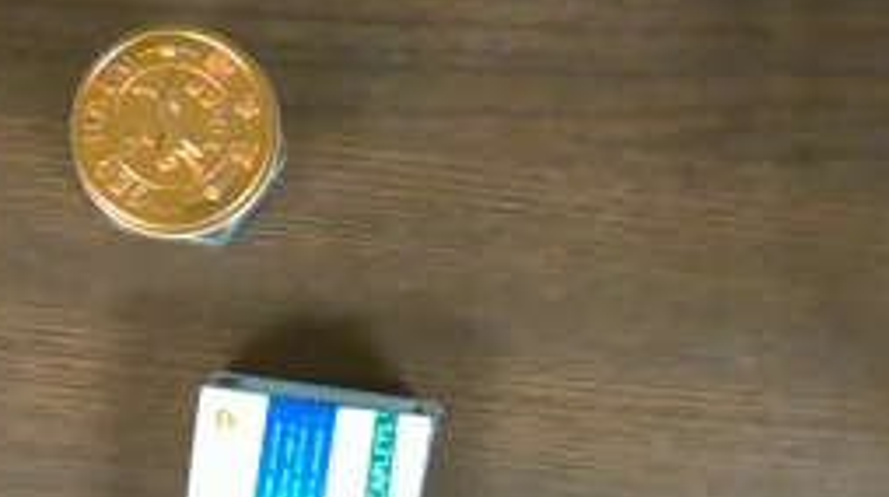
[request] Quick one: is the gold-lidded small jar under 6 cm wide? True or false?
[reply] True
